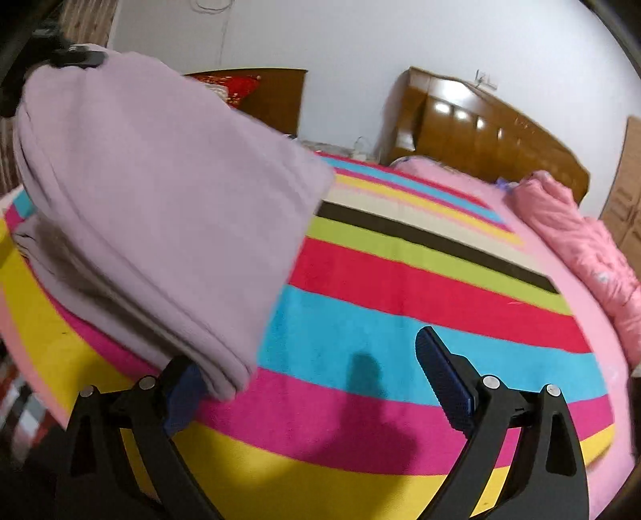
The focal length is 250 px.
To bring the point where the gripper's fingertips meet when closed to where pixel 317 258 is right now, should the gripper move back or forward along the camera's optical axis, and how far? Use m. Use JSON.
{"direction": "forward", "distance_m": 0.063}

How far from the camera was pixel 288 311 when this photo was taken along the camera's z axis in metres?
0.148

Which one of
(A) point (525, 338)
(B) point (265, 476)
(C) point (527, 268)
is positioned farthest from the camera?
(C) point (527, 268)

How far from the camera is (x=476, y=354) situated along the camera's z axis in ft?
0.451

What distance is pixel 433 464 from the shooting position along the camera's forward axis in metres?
0.080

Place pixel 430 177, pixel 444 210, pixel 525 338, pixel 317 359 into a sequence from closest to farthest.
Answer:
pixel 317 359, pixel 525 338, pixel 444 210, pixel 430 177

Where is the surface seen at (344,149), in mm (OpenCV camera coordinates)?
(138, -687, 1351)

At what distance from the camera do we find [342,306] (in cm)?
15.9

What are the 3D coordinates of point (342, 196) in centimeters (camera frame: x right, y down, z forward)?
(2.6, -8.5, 29.6)

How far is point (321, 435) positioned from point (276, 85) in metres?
1.629

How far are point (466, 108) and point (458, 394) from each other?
1539mm

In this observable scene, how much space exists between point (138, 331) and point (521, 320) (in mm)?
281

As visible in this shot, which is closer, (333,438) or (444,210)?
(333,438)

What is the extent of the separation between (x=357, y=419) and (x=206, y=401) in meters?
0.072

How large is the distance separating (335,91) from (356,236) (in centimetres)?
140.6

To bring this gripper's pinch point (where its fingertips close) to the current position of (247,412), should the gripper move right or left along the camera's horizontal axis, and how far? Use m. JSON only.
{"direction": "left", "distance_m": 0.035}

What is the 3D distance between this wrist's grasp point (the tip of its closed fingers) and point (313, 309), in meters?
0.026

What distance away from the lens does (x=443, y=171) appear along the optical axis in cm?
99.6

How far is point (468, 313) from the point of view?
168mm

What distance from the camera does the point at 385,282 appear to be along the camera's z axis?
0.184 meters

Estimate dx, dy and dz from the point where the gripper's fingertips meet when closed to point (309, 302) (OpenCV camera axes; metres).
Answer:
(-0.008, -0.013, 0.027)

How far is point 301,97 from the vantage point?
1236 mm

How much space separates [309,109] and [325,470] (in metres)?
1.603

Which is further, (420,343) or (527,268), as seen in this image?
(527,268)

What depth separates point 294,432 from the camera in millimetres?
92

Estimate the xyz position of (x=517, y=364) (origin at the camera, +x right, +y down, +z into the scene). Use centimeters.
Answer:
(14.7, 7.3, 13.1)

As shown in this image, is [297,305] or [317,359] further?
[297,305]
